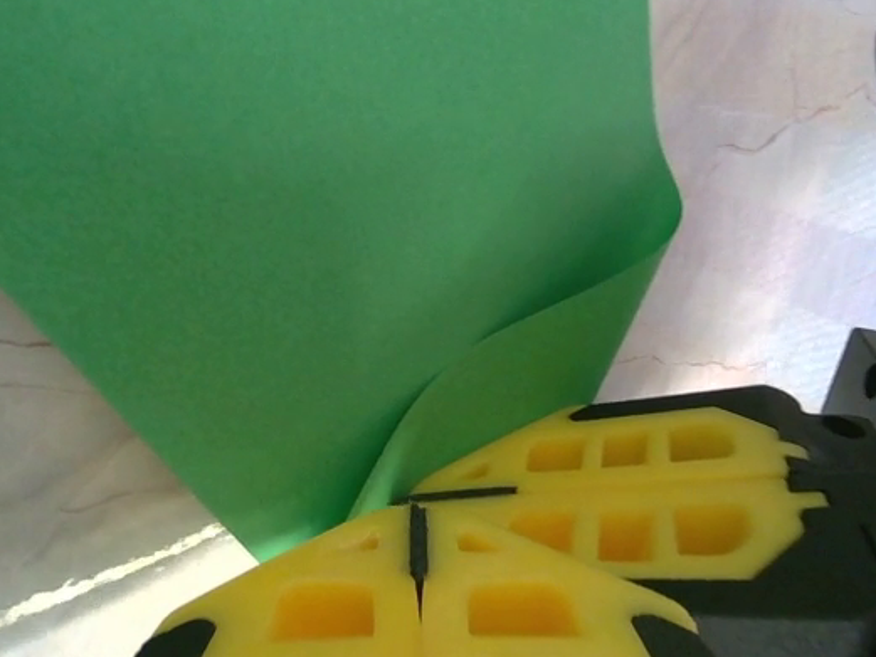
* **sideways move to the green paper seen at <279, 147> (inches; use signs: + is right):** -0.6
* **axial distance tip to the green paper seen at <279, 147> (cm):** 0.7
